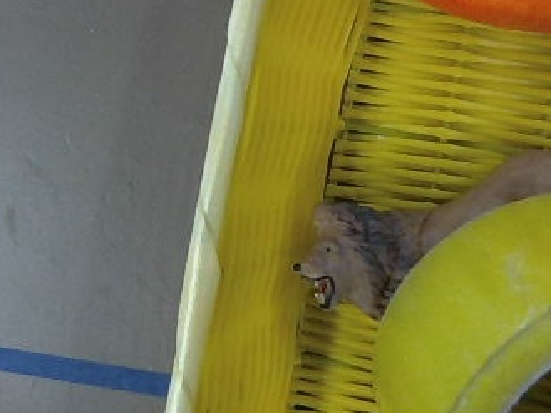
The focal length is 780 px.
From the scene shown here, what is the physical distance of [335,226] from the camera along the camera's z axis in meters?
0.253

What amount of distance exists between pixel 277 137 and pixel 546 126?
0.096 m

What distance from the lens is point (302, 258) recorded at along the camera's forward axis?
0.278 metres

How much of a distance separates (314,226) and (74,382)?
120mm

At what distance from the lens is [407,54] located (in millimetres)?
269

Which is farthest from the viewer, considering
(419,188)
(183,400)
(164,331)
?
(164,331)

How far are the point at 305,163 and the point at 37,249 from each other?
11.4cm

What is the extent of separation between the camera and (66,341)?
30.6cm

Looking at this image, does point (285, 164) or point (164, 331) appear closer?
point (285, 164)

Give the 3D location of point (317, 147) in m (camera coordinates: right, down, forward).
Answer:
(0.014, -0.020, 0.266)

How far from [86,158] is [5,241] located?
1.87 inches

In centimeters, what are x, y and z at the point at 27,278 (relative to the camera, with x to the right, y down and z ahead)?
(-9.8, 2.8, 30.2)

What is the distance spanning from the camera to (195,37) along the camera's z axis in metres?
0.280

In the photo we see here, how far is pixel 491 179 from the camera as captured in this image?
256mm

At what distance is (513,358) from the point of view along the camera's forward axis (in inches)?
8.04

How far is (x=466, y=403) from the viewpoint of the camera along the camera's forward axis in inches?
8.15

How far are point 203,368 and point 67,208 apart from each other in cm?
9.8

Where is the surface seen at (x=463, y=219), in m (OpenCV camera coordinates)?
(0.059, 0.004, 0.251)

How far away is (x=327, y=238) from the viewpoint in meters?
0.254

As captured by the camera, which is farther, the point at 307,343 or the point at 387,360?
the point at 307,343

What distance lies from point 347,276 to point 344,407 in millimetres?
66

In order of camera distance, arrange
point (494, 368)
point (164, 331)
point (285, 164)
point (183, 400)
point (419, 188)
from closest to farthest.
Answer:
1. point (494, 368)
2. point (183, 400)
3. point (285, 164)
4. point (419, 188)
5. point (164, 331)

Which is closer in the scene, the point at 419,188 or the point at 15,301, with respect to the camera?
the point at 419,188
